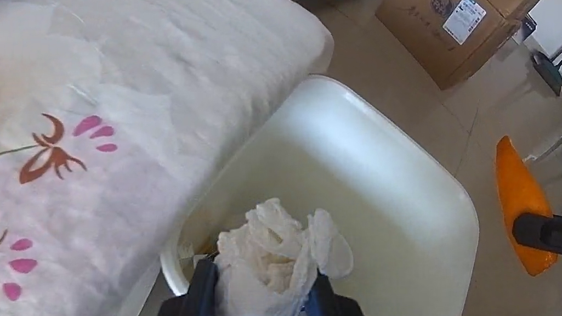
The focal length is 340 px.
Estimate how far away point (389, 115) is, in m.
0.705
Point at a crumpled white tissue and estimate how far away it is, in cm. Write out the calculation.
Location: (273, 263)
Opposite edges: (233, 228), (304, 304)
Apparent size = √((304 − 233)² + (304 − 228)²) = 104 px
Physical size ≈ 3.6 cm
Distance = focal length × physical size / apparent size = 340 × 3.6 / 104 = 11.8 cm
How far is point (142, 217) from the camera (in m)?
0.134
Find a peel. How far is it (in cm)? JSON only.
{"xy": [522, 202], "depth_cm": 15.3}
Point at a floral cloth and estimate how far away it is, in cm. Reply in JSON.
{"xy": [54, 147], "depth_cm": 13.4}
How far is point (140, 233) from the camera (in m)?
0.131
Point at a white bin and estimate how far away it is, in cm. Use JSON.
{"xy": [448, 192], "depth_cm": 28.8}
